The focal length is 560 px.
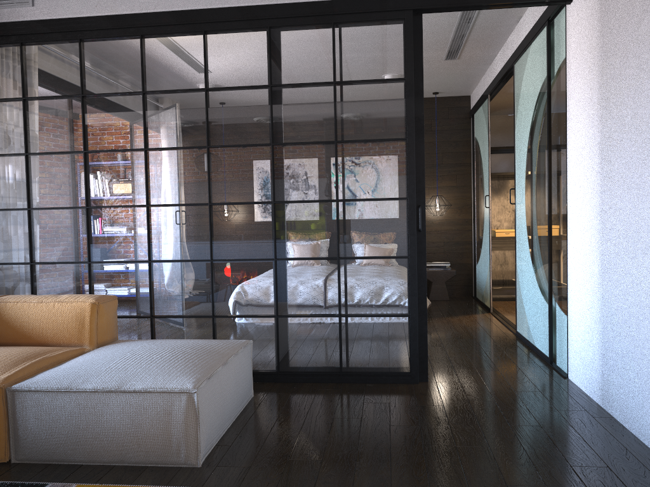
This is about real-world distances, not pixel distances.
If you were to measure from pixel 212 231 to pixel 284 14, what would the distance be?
1476mm

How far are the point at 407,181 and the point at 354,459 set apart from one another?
1780 millimetres

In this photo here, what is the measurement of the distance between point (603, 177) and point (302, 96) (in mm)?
1847

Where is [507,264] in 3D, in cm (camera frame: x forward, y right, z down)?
(762, 247, 23)

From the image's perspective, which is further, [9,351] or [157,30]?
[157,30]

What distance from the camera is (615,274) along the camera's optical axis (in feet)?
9.43

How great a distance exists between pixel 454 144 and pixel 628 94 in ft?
16.5

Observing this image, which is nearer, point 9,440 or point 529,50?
point 9,440

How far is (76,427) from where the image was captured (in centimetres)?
245

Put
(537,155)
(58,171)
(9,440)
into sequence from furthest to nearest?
(537,155) → (58,171) → (9,440)

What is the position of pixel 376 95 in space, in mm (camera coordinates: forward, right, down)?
(3573, 328, -964)

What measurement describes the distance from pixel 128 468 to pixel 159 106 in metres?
2.30

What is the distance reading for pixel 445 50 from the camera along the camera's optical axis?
557 centimetres

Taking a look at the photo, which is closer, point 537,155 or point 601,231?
point 601,231

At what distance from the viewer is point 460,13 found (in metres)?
4.57

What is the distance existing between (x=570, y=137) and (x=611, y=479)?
211cm

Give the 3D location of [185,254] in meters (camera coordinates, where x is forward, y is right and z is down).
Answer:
(3.76, -0.93, 0.05)

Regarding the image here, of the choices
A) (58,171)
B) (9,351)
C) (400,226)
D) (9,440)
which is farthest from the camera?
(58,171)

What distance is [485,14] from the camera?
4.61 m

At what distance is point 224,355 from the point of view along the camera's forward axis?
9.80ft

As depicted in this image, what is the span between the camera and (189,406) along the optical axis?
242cm

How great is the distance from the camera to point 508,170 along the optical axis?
299 inches

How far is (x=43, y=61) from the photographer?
3.81 meters
